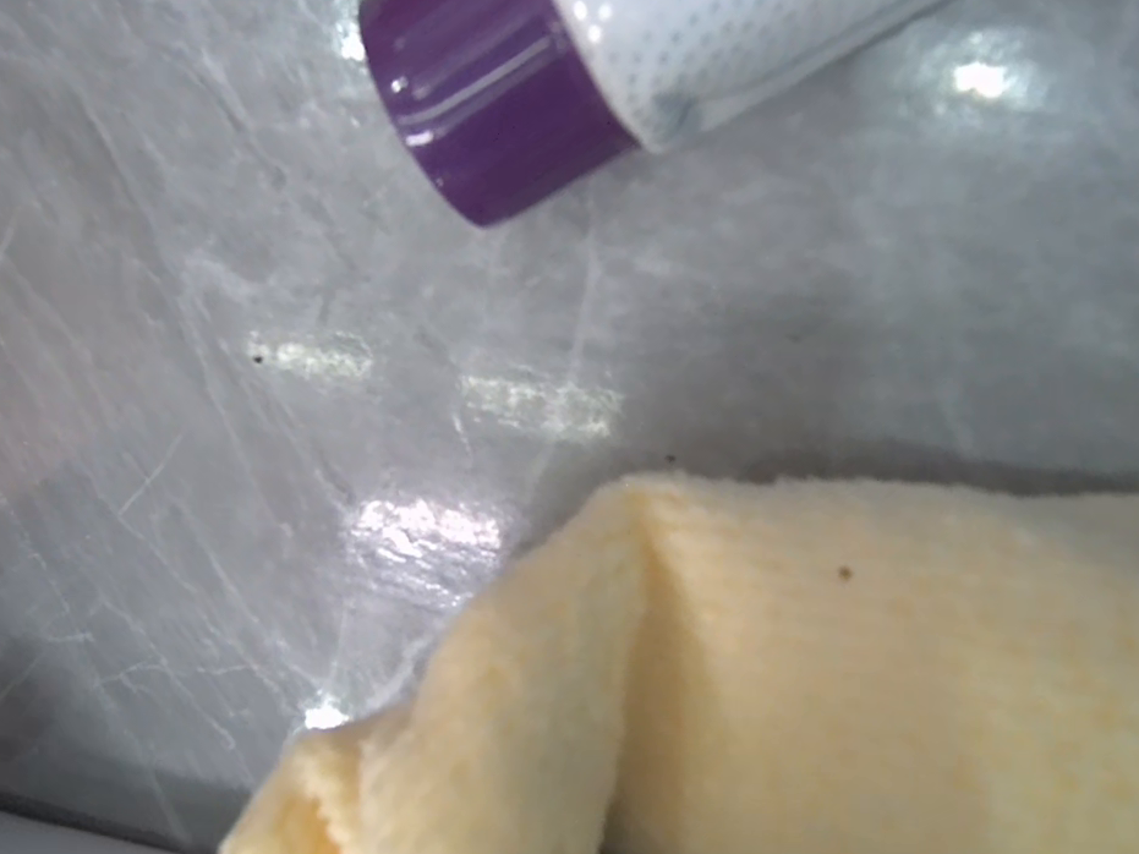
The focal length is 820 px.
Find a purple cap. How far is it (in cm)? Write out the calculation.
Pixel: (497, 108)
Edges: (388, 111), (563, 20)
Size in pixels = √((563 - 388)² + (111 - 20)²) = 197 px
True size ≈ 1.8 cm
Distance = focal length × true size / size in pixels = 820 × 1.8 / 197 = 7.5 cm
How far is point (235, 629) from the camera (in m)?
0.142
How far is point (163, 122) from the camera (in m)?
0.122
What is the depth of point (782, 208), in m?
0.098
